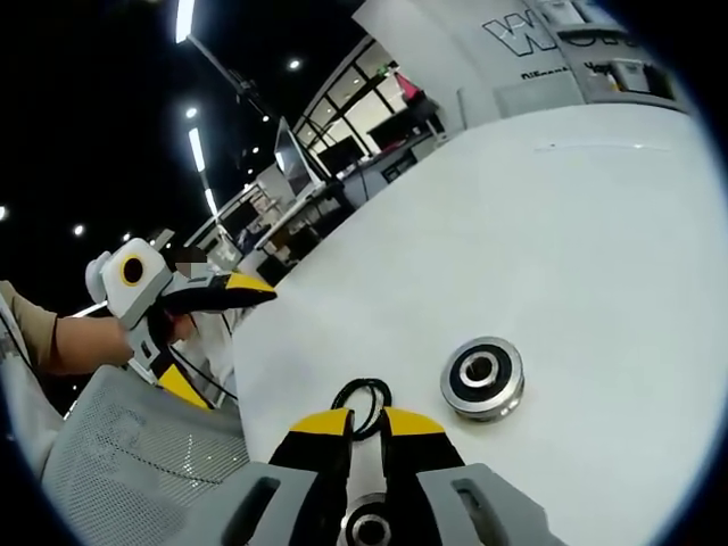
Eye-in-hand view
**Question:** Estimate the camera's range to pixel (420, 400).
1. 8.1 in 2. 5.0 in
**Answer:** 2

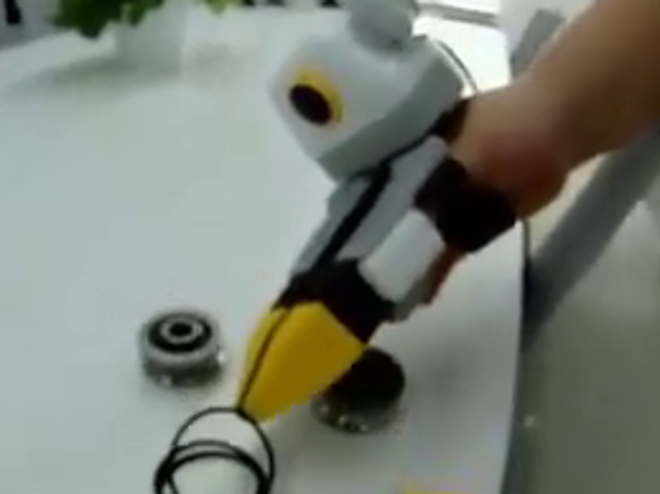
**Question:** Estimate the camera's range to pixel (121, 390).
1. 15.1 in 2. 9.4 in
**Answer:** 2

